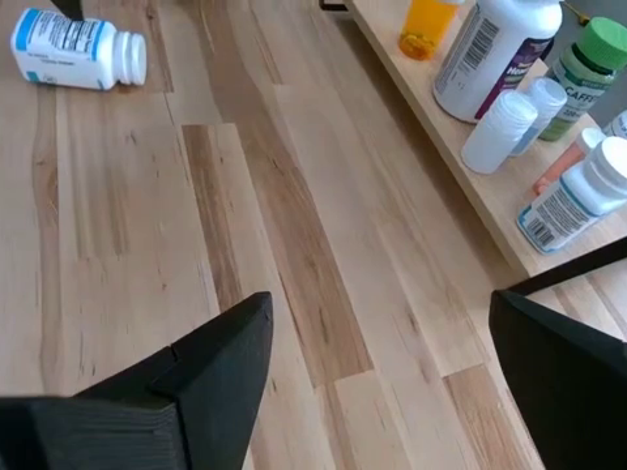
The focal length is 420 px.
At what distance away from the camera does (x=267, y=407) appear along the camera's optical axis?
0.249 meters

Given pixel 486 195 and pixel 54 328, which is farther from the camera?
pixel 486 195

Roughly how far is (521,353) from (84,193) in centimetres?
30.0

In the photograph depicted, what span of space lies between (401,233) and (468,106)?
0.396 ft

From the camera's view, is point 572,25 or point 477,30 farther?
point 572,25

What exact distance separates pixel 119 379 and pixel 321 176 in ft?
0.978

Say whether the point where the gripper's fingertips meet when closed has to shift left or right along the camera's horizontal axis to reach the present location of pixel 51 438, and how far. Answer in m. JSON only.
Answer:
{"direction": "left", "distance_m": 0.043}

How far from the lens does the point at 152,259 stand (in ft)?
0.938

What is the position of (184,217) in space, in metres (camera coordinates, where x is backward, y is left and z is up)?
(-0.307, 0.090, 0.013)

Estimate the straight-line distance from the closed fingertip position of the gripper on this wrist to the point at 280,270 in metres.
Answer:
0.195

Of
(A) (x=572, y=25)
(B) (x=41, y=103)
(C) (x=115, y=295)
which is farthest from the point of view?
(A) (x=572, y=25)

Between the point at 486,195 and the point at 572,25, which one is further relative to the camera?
the point at 572,25

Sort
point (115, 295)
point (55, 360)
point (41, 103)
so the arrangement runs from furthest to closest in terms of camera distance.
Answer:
point (41, 103)
point (115, 295)
point (55, 360)

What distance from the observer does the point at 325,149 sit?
370 mm

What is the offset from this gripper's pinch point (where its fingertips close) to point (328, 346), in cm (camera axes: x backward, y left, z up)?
(-16.8, 1.0, -5.4)

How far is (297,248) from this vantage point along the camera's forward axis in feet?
1.019

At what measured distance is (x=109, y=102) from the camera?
13.76 inches

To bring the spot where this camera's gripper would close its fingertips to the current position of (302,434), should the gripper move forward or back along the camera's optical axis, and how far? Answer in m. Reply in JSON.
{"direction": "forward", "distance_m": 0.137}

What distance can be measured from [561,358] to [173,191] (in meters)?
0.290

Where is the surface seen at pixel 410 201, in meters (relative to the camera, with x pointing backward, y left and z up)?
(-0.356, -0.084, 0.029)

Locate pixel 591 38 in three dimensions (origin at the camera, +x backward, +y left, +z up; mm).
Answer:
(-303, -212, 151)

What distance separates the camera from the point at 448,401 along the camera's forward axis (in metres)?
0.270

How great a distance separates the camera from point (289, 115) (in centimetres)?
38.3

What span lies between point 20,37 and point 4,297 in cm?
19.0

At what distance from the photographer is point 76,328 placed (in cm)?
25.4

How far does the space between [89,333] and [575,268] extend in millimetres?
294

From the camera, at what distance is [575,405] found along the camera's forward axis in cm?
6.9
